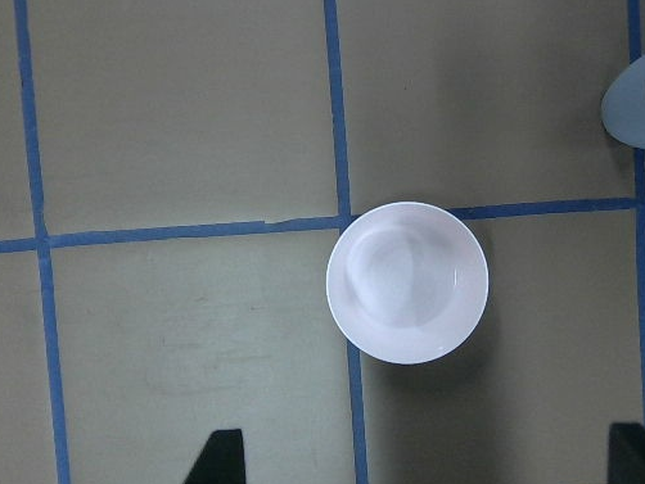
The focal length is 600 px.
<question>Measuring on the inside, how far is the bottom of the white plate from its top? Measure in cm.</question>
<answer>4.1 cm</answer>
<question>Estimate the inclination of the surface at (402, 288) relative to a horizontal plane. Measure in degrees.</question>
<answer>2°</answer>
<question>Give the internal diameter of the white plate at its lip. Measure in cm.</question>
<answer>11.3 cm</answer>
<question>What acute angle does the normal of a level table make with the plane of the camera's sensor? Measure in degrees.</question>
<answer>84°</answer>
